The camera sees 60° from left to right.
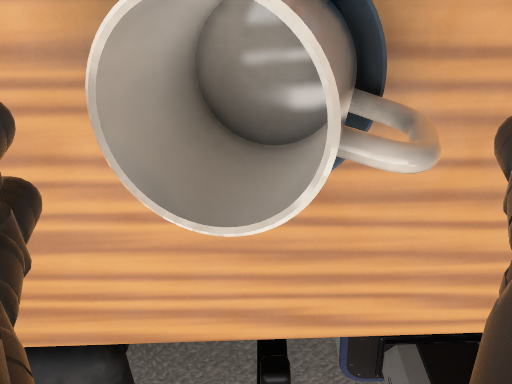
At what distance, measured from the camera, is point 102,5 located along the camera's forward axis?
0.227 metres

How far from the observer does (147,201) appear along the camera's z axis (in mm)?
169

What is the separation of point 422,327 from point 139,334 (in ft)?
0.716

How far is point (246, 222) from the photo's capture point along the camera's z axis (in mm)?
164

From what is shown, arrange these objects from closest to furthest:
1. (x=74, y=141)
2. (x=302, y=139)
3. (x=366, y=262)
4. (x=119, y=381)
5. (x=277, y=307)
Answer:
1. (x=302, y=139)
2. (x=74, y=141)
3. (x=366, y=262)
4. (x=277, y=307)
5. (x=119, y=381)

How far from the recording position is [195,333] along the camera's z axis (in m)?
0.344

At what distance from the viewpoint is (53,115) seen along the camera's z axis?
10.10 inches

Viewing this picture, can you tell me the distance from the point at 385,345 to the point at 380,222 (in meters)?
0.857

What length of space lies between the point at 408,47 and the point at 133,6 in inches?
6.13

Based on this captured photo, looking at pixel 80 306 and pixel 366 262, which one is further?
pixel 80 306

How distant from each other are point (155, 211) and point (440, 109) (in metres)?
0.175

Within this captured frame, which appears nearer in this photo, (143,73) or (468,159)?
(143,73)

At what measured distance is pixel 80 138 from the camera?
264 mm

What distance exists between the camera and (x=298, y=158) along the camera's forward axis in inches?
8.03

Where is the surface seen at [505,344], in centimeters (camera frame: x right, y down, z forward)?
(3.8, 2.3, 6.8)

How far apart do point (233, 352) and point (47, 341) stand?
47.02 inches

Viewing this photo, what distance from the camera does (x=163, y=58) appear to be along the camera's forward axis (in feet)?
0.639

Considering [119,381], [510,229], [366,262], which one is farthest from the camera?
[119,381]

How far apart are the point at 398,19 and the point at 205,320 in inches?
9.57

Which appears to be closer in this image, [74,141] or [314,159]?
[314,159]

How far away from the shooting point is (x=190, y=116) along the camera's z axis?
219 mm

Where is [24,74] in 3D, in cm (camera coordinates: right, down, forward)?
(-12.8, -6.5, 24.5)

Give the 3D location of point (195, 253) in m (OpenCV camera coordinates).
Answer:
(-0.042, 0.042, 0.305)
